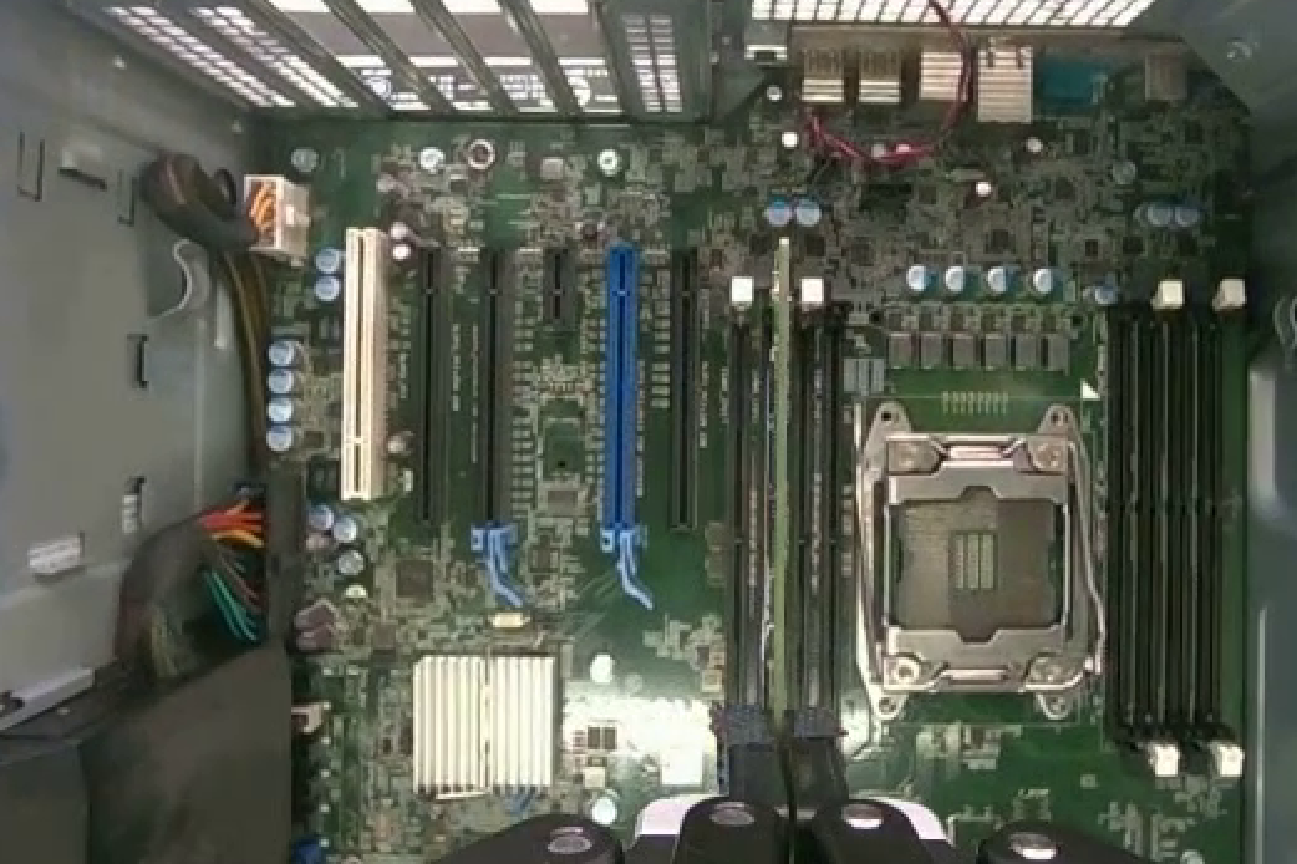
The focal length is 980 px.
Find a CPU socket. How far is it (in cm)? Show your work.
Pixel: (974, 524)
Opposite edges: (979, 434), (979, 690)
Span in the image = 690 − 434 = 256 px
Physical span ≈ 8.4 cm
Distance from the camera = focal length × physical span / span in the image = 980 × 8.4 / 256 = 32.2 cm
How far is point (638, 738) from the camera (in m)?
0.32
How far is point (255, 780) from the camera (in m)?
0.28
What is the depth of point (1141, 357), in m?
0.32
